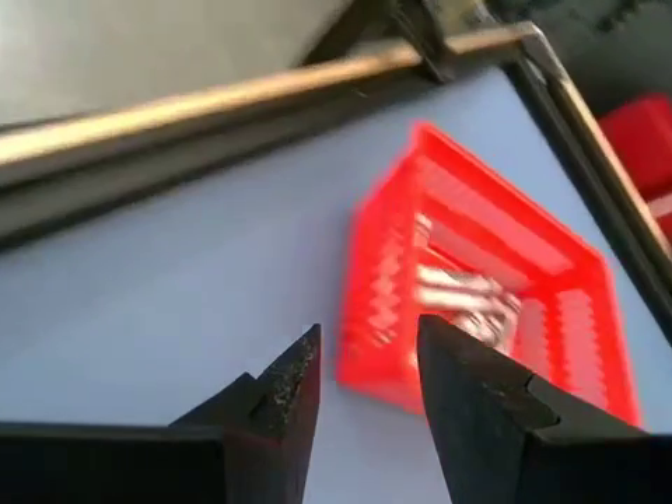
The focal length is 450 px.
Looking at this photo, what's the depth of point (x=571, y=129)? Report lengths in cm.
That's 43.7 centimeters.

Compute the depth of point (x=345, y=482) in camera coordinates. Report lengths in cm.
Around 17.1 centimeters.

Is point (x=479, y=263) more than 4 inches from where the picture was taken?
yep

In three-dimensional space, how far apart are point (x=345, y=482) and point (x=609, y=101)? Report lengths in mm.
Somewhere around 3120 millimeters.

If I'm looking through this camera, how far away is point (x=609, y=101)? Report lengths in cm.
Point (x=609, y=101) sits about 268.3 centimeters away.

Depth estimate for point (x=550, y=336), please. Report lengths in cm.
It's roughly 26.1 centimeters from the lens.

